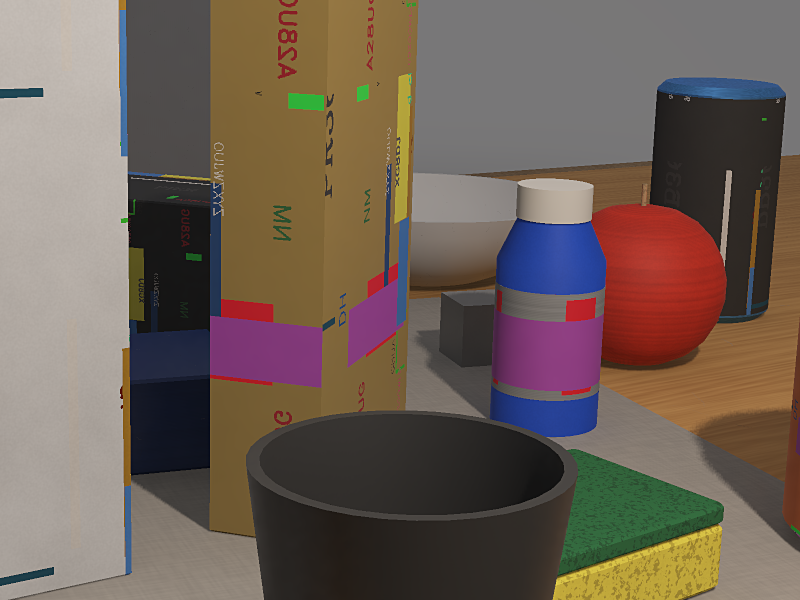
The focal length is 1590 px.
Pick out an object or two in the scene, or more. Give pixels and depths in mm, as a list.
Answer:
- block (467,327): 719 mm
- bottle (549,312): 615 mm

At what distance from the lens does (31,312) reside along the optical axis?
0.448 m

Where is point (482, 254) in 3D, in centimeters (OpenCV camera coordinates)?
(4.4, -2.4, 84.5)

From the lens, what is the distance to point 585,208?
0.618 meters

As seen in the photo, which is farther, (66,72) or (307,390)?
(307,390)

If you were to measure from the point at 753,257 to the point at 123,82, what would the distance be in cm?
45.4

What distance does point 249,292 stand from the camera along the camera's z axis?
49.7 cm

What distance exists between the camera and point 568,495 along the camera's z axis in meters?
0.335

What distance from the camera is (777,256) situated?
3.291ft

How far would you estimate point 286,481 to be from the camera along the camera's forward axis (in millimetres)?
364

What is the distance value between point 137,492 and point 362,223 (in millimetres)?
126

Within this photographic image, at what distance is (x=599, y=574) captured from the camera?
1.469ft

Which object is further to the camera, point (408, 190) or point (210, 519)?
point (408, 190)

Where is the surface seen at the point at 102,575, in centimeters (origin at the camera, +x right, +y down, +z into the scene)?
(-9.0, 8.3, 47.8)

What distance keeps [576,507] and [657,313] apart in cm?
24.5

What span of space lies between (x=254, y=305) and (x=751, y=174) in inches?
15.24

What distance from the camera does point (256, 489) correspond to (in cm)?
33.4

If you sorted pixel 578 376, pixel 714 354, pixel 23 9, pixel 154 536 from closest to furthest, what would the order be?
pixel 23 9 < pixel 154 536 < pixel 578 376 < pixel 714 354
